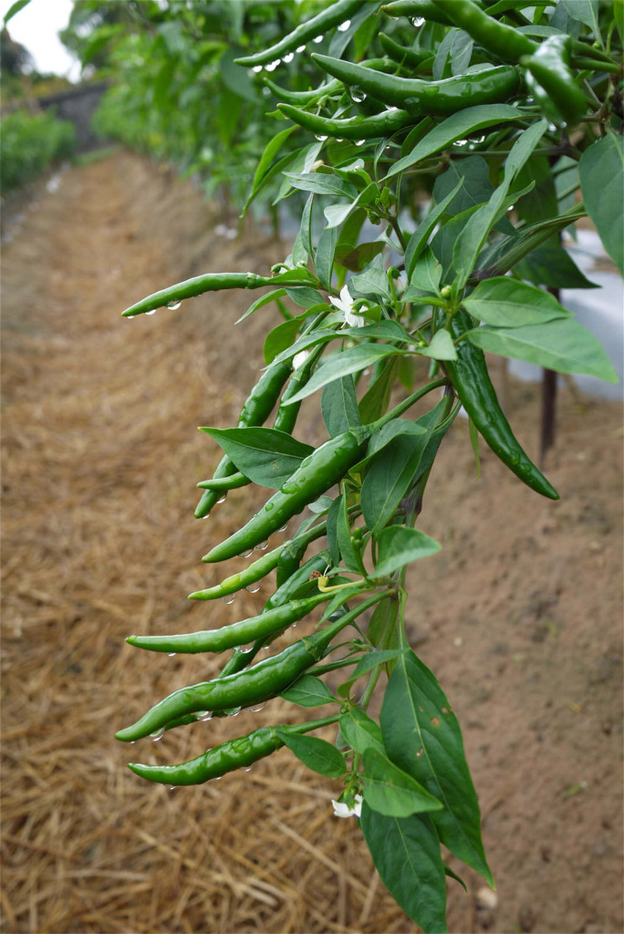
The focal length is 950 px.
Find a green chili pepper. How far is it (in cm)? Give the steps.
Position in the image: (244, 682)
Edge pixels: (117, 738), (386, 594)
Span in pixels = √((386 − 117)² + (738 − 594)²) = 305 px
Actual span ≈ 12.6 cm
Depth = focal length × actual span / span in pixels = 950 × 12.6 / 305 = 39.2 cm
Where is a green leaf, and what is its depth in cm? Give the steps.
Position in the image: (434, 756)
Edge pixels: (398, 660), (489, 883)
Span in pixels = √((489 − 398)² + (883 − 660)²) = 241 px
Actual span ≈ 9.3 cm
Depth = focal length × actual span / span in pixels = 950 × 9.3 / 241 = 36.7 cm
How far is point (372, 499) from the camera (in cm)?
38.8
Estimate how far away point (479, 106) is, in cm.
37.5
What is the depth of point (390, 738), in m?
0.370
